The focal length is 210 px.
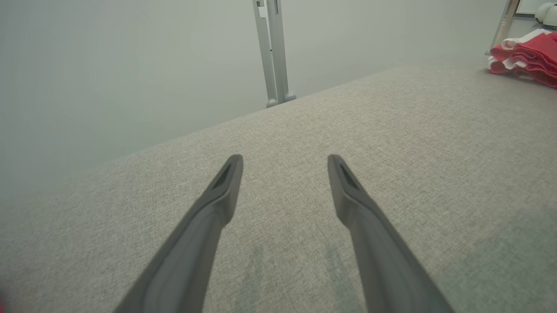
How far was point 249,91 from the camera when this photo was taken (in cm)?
63.5

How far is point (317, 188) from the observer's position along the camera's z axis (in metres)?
0.176

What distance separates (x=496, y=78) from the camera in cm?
32.7

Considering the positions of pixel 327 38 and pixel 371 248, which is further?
pixel 327 38

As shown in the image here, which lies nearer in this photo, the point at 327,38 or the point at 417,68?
the point at 417,68

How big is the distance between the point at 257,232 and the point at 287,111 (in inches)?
8.09

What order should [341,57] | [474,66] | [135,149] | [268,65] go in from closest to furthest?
[474,66] → [135,149] → [268,65] → [341,57]

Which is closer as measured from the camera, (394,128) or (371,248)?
(371,248)

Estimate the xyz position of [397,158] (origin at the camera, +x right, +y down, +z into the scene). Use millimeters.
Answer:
(109, 8, 194)

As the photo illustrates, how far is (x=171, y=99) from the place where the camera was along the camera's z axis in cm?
54.4

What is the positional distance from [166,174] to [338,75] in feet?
2.316

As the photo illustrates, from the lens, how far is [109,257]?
147 millimetres

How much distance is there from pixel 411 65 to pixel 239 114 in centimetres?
46.3

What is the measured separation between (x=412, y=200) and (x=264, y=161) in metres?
0.130

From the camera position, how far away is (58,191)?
0.226m

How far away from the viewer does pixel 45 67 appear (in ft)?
1.310

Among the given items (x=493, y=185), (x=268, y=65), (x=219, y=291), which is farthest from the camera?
(x=268, y=65)

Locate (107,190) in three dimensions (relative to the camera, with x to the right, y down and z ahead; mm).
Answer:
(-174, 41, 210)

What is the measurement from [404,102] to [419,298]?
0.290m

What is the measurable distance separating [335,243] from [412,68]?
43.4cm

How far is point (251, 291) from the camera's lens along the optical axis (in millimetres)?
120

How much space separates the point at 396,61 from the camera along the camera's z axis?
33.81 inches

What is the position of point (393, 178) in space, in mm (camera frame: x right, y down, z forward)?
(95, 24, 176)
